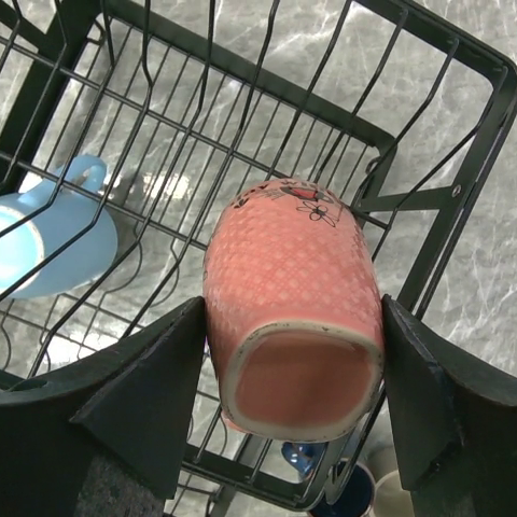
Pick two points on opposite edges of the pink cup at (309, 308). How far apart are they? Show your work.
Real size ~ 5.3 cm
Edge pixels: (207, 319), (379, 301)
Size in pixels = sqrt((379 - 207)**2 + (319 - 301)**2) = 173 px
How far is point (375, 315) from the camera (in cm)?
12.6
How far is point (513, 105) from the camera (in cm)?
16.8
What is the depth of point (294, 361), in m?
0.116
